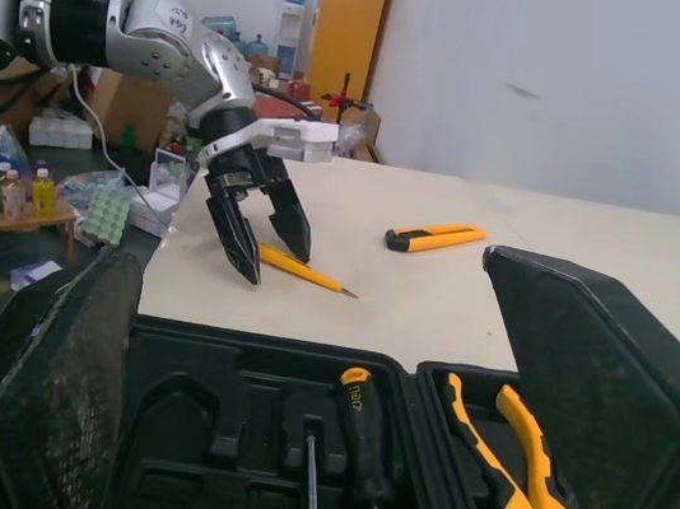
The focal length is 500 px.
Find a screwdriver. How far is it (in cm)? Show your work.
Location: (361, 407)
Endpoints: (347, 445), (383, 438)
Size in pixels = sqrt((383 - 347)^2 + (445 - 438)^2) = 37 px
Real size: about 1.9 cm
Distance from the camera = focal length * real size / size in pixels = 500 * 1.9 / 37 = 25.7 cm
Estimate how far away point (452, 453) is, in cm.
24.1
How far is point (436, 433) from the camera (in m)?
0.251
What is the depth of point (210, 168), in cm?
40.9
